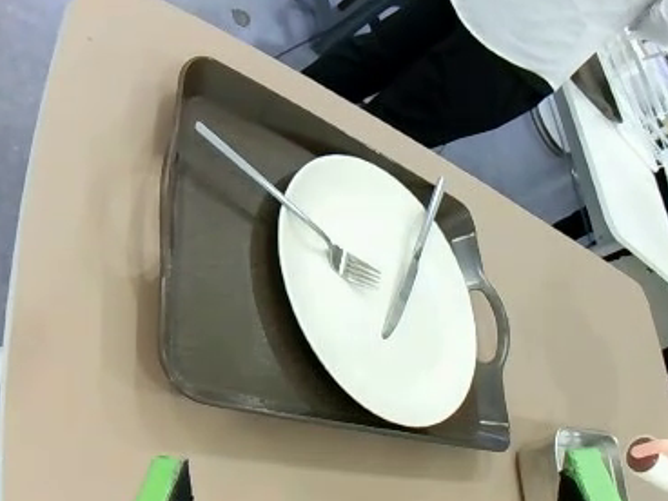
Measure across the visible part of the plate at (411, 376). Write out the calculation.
Real size ~ 25.3 cm
Opposite edges: (312, 161), (442, 420)
Size in pixels = sqrt((442 - 312)**2 + (420 - 161)**2) = 290 px
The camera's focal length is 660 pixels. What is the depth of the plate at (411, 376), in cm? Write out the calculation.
Depth = focal length * real size / size in pixels = 660 * 25.3 / 290 = 57.6 cm
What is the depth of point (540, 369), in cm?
79.4
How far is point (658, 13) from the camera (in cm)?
101.2
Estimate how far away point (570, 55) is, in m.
1.134
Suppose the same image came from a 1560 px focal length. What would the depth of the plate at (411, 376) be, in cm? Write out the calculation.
Depth = focal length * real size / size in pixels = 1560 * 25.3 / 290 = 136.1 cm
